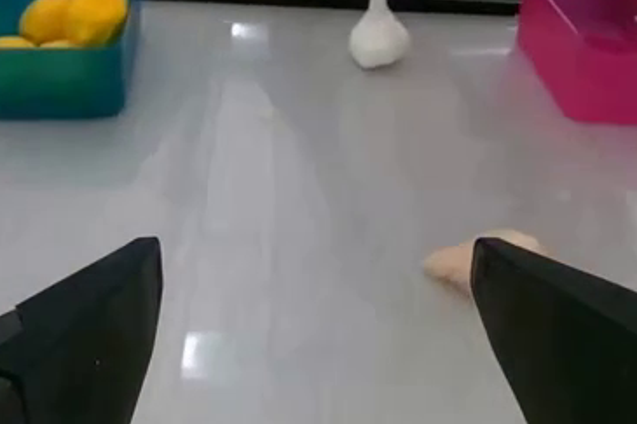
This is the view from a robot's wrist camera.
If the camera swivels sideways, in which direction, left or right, does the pink basket at column 630, row 74 get centred before it is lost?

Right.

Cropping away the half of the image without the pink basket at column 630, row 74, which half would be kept, left or right?

Right.

